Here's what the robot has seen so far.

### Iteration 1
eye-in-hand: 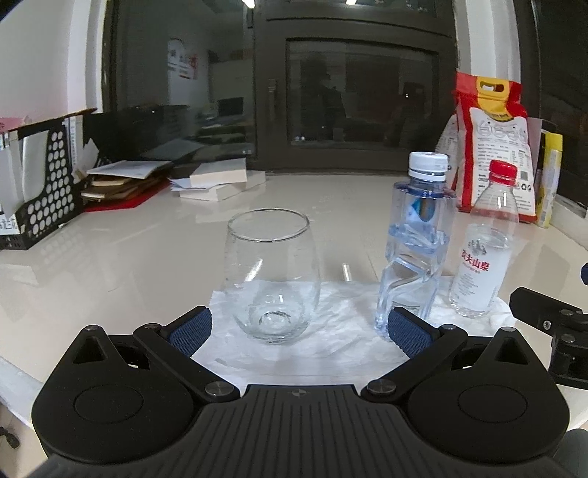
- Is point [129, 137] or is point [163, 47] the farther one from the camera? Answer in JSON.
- {"answer": "point [129, 137]"}

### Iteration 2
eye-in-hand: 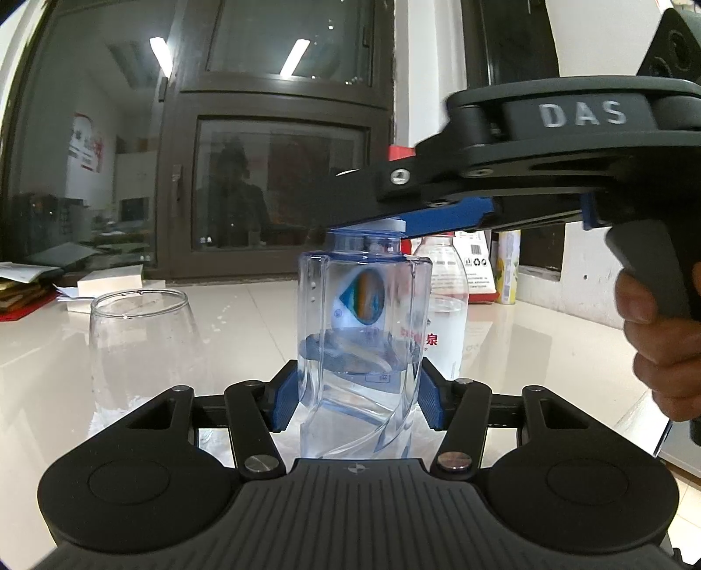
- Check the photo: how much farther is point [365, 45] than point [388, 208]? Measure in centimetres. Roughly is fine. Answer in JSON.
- {"answer_cm": 81}
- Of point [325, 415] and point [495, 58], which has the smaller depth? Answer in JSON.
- {"answer": "point [325, 415]"}
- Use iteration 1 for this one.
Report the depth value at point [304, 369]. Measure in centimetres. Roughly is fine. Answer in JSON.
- {"answer_cm": 23}
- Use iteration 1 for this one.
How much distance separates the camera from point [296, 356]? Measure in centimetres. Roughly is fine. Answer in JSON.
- {"answer_cm": 24}
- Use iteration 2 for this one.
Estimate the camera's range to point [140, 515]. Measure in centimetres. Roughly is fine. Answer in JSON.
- {"answer_cm": 4}
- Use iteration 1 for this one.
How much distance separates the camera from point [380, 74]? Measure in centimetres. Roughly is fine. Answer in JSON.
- {"answer_cm": 80}
